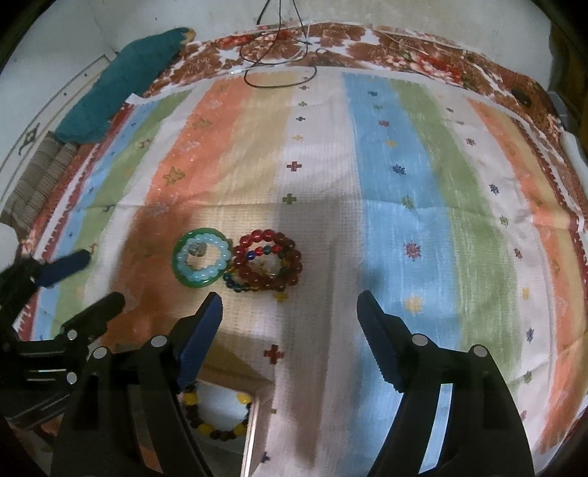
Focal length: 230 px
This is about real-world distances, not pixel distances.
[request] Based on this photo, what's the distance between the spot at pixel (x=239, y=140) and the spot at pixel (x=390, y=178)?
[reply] 9 inches
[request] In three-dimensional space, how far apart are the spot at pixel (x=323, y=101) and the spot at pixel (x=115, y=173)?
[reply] 17 inches
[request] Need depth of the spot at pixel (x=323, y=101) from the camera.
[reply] 14 inches
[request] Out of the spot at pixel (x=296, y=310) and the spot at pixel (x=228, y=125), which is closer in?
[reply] the spot at pixel (x=296, y=310)
